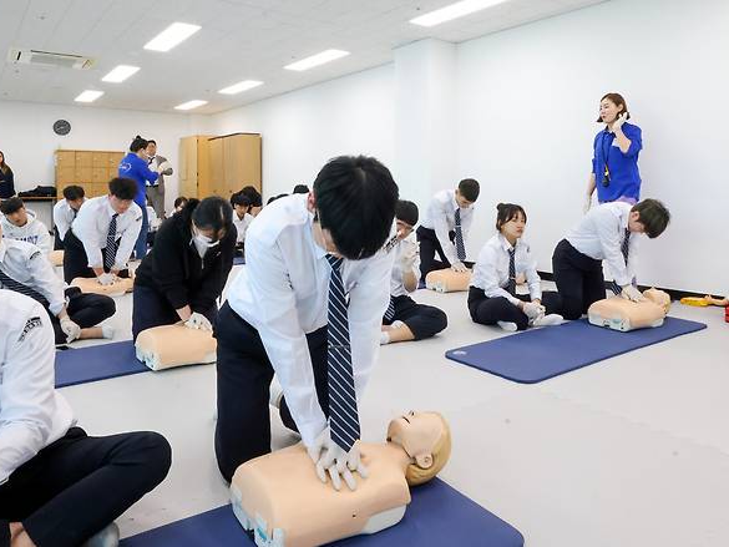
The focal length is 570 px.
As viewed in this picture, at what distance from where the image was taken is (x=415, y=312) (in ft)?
11.7

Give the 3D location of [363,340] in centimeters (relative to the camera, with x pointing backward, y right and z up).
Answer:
(-163, 0, -19)

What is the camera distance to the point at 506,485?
6.03ft

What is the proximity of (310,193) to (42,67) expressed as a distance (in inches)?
337

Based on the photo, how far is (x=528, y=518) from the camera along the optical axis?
1.65 meters

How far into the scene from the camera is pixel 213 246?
2.90 m

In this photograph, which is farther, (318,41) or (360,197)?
(318,41)

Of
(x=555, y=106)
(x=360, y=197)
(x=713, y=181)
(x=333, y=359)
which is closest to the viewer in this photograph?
(x=360, y=197)

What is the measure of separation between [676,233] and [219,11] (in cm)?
472

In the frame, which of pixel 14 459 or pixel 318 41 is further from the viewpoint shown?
pixel 318 41

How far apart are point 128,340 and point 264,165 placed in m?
7.81

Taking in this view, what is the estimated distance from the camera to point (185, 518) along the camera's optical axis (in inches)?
64.4

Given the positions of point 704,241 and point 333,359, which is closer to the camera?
point 333,359

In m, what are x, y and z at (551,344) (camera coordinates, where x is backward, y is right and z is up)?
(-3.39, 1.12, -0.43)

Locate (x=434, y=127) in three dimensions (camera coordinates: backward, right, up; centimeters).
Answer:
(-654, 81, 168)

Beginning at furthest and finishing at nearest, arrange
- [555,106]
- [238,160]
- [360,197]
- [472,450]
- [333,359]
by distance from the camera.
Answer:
1. [238,160]
2. [555,106]
3. [472,450]
4. [333,359]
5. [360,197]

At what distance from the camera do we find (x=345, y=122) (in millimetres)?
8607

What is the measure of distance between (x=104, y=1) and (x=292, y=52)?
2446mm

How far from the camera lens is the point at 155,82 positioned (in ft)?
30.3

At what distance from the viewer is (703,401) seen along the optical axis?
8.33ft

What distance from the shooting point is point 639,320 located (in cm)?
368

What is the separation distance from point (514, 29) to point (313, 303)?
5.36 m

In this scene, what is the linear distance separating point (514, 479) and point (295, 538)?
2.70ft
